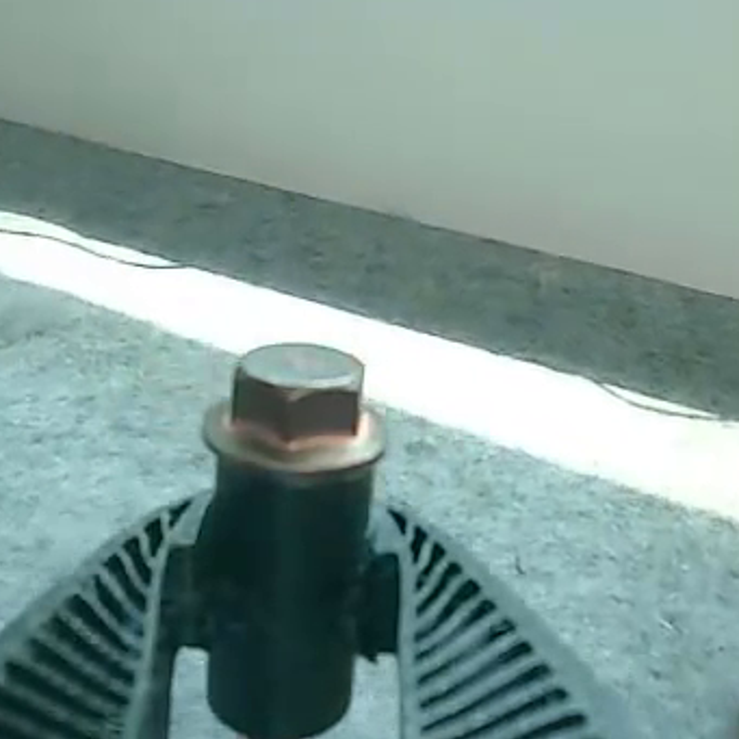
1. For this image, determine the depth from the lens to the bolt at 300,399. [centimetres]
Close to 10.5 centimetres.
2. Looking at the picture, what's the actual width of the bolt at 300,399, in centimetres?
Around 1.4 centimetres, I'd say.
